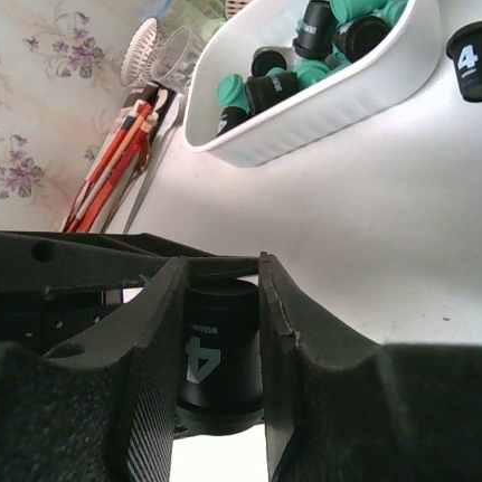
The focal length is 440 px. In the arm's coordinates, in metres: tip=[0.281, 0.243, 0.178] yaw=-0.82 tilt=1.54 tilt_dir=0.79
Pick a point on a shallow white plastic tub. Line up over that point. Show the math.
Shallow white plastic tub: pixel (396, 68)
Going straight down, the gripper lands at: (213, 273)
Error right in the image ~ 0.049 m
Error up in the image ~ 0.180 m
Image right, in the arm's axes = (cos(yaw), sin(yaw)) = (cos(-0.82), sin(-0.82)) = (0.682, -0.731)
Image up, in the arm's axes = (-sin(yaw), cos(yaw)) = (0.731, 0.682)
Move = error right * image right + error up * image up = 0.049 * (0.682, -0.731) + 0.180 * (0.731, 0.682) = (0.165, 0.087) m
Target = tip + move = (0.281, 0.243) + (0.165, 0.087) = (0.446, 0.330) m
Distance to move = sqrt(0.165**2 + 0.087**2) = 0.187 m
Lined up to begin with (within 0.02 m)? 0.187 >= 0.02, so no
